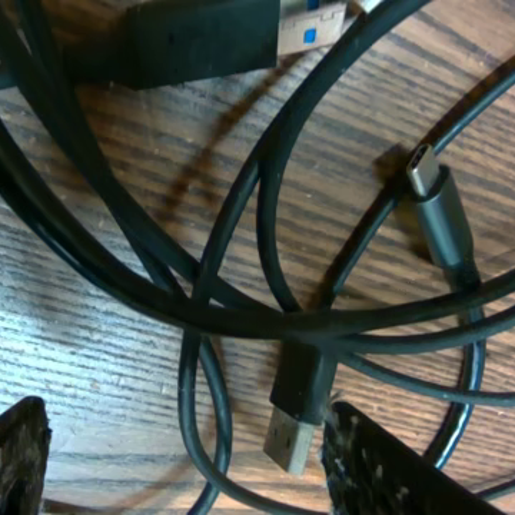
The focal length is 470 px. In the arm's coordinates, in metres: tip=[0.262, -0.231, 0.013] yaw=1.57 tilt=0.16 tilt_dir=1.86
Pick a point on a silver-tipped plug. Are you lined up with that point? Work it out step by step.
Silver-tipped plug: pixel (301, 408)
Going straight down, the gripper lands at: (173, 361)
Offset right in the image ≈ 0.026 m
Offset up in the image ≈ -0.002 m
Image right, in the arm's axes = (cos(yaw), sin(yaw)) = (cos(1.57), sin(1.57)) = (0.001, 1.000)
Image up, in the arm's axes = (-sin(yaw), cos(yaw)) = (-1.000, 0.001)
Move = offset right × image right + offset up × image up = 0.026 × (0.001, 1.000) + (-0.002) × (-1.000, 0.001) = (0.002, 0.026) m
Target = tip + move = (0.262, -0.231) + (0.002, 0.026) = (0.264, -0.205) m
Distance to move = √(0.002² + 0.026²) = 0.026 m
Lined up (within 0.02 m)? 0.026 ≥ 0.02, so no
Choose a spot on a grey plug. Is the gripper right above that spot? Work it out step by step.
Grey plug: pixel (438, 208)
Going straight down, the gripper lands at: (173, 361)
Offset right in the image ≈ 0.054 m
Offset up in the image ≈ 0.041 m
Image right, in the arm's axes = (cos(yaw), sin(yaw)) = (cos(1.57), sin(1.57)) = (0.001, 1.000)
Image up, in the arm's axes = (-sin(yaw), cos(yaw)) = (-1.000, 0.001)
Move = offset right × image right + offset up × image up = 0.054 × (0.001, 1.000) + 0.041 × (-1.000, 0.001) = (-0.041, 0.054) m
Target = tip + move = (0.262, -0.231) + (-0.041, 0.054) = (0.221, -0.177) m
Distance to move = √((-0.041)² + 0.054²) = 0.068 m
Lined up (within 0.02 m)? 0.068 ≥ 0.02, so no
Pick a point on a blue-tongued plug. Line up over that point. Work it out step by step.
Blue-tongued plug: pixel (205, 36)
Going straight down, the gripper lands at: (173, 361)
Offset right in the image ≈ 0.005 m
Offset up in the image ≈ 0.072 m
Image right, in the arm's axes = (cos(yaw), sin(yaw)) = (cos(1.57), sin(1.57)) = (0.001, 1.000)
Image up, in the arm's axes = (-sin(yaw), cos(yaw)) = (-1.000, 0.001)
Move = offset right × image right + offset up × image up = 0.005 × (0.001, 1.000) + 0.072 × (-1.000, 0.001) = (-0.072, 0.005) m
Target = tip + move = (0.262, -0.231) + (-0.072, 0.005) = (0.190, -0.226) m
Distance to move = √((-0.072)² + 0.005²) = 0.072 m
Already lined up (within 0.02 m)? 0.072 ≥ 0.02, so no
